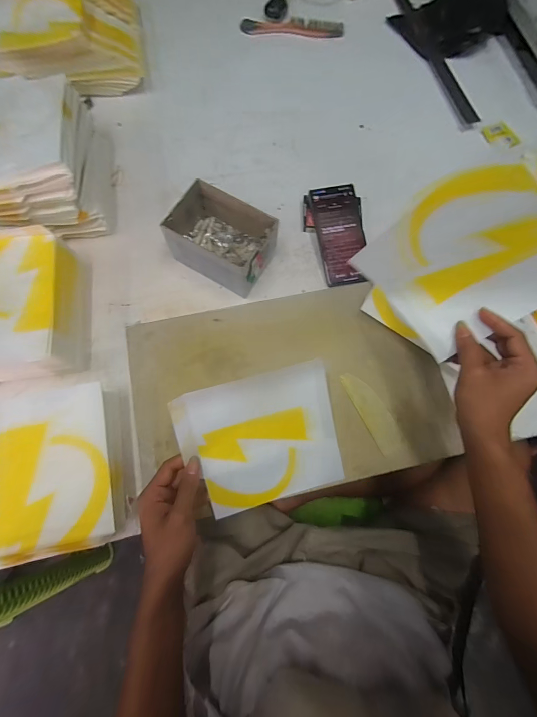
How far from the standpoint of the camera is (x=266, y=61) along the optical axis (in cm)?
63.8

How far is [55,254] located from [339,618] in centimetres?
61.2

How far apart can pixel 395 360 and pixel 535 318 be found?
239 mm

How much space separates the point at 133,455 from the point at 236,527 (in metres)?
0.19

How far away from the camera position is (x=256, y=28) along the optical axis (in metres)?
0.67

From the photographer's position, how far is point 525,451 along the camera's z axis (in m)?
0.49

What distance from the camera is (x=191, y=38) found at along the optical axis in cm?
65.6

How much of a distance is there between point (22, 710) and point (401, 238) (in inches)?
58.37

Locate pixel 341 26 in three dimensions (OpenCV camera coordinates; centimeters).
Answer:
(15.4, -69.3, 67.4)

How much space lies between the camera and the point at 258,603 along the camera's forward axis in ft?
1.46

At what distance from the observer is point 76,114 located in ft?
1.56

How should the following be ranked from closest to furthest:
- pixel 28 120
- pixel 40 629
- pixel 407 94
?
pixel 28 120 → pixel 407 94 → pixel 40 629

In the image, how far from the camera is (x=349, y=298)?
18.94 inches

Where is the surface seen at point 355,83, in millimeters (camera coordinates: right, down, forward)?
(169, -530, 621)

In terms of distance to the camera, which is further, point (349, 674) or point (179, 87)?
point (179, 87)

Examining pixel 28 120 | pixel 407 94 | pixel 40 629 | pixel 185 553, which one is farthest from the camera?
pixel 40 629

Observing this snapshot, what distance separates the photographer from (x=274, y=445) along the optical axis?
40.8 centimetres

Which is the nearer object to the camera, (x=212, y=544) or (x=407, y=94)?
(x=212, y=544)

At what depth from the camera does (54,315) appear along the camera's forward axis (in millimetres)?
412

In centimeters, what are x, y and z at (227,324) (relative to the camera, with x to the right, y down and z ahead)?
(-6.2, -5.2, 48.6)

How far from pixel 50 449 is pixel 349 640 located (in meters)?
0.44

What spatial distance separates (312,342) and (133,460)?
11.71 inches

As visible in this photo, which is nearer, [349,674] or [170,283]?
[349,674]
